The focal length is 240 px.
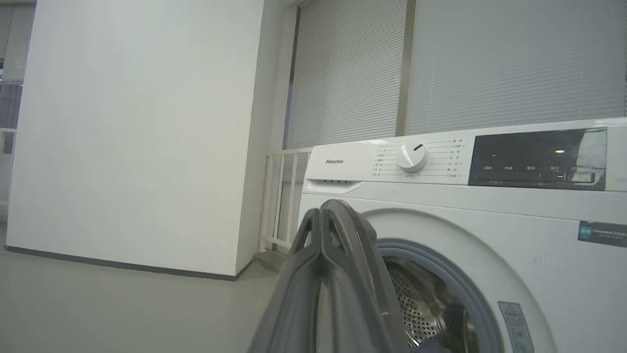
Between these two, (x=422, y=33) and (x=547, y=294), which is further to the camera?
(x=422, y=33)

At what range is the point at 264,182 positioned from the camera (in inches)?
73.59

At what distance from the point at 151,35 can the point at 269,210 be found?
4.562 ft

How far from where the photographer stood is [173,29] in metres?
1.47

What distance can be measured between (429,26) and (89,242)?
7.614 ft

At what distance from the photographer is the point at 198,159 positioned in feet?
4.92

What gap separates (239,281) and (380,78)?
4.922 feet

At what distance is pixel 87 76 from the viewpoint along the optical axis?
4.681 feet

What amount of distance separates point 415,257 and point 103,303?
56.94 inches

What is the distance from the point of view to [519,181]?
310mm

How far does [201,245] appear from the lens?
1516 mm

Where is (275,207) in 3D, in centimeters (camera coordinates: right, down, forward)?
(-28.9, 24.0, 181.1)

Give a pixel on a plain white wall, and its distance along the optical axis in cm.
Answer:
[137,123], 146.7 cm

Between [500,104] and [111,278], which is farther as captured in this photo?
[111,278]

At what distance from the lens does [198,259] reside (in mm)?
1518

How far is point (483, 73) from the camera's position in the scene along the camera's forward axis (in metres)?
1.06

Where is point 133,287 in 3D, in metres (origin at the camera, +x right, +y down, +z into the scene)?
(-0.984, 0.608, 1.273)
